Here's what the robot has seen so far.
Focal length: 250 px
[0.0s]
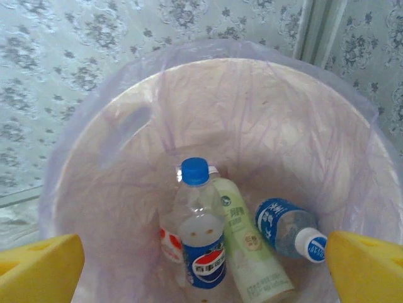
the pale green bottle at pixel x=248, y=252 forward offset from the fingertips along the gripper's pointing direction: 0.15 m
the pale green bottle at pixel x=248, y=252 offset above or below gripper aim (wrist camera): down by 0.17 m
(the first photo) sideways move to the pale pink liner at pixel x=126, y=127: left by 0.08 m
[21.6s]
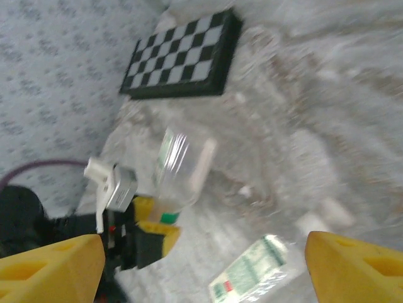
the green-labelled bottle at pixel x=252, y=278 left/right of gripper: right
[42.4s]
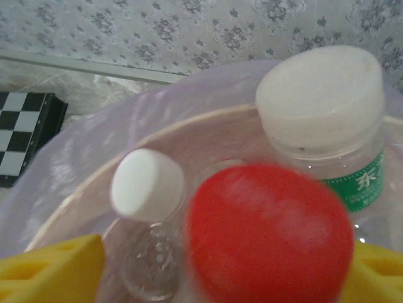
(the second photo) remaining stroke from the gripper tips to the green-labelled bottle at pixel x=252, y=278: 0.13 m
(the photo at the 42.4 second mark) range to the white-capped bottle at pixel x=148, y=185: 0.11 m
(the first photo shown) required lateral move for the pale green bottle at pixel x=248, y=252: right
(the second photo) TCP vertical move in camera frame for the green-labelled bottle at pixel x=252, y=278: down
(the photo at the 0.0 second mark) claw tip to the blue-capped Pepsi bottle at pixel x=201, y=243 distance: 0.20 m
